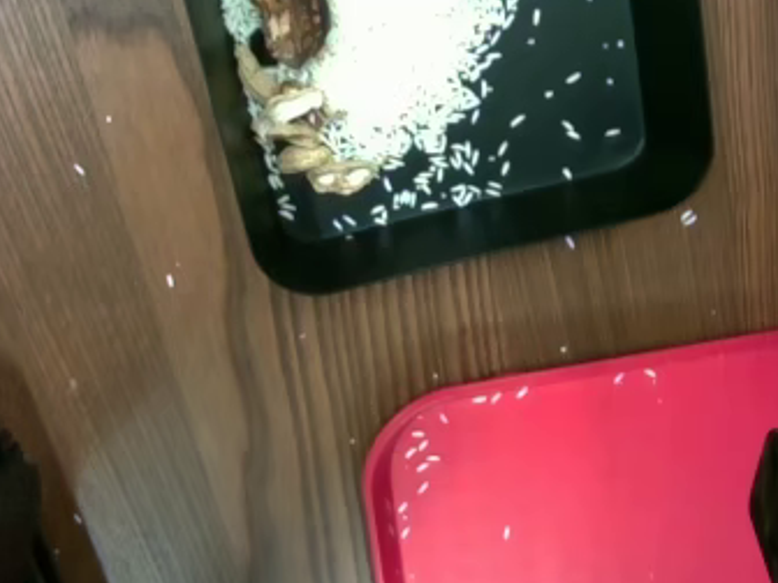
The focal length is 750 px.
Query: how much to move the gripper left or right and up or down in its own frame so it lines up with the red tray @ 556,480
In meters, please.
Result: Shift 0.08 meters to the right and 0.22 meters down.
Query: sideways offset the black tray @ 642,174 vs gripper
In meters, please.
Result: Roughly 0.11 meters to the right.
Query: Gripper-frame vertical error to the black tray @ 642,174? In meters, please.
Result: The gripper should go 0.06 meters down.
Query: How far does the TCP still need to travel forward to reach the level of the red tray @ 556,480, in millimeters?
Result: Approx. 209 millimeters.
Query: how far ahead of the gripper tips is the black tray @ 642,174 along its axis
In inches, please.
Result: Close to 9 inches.
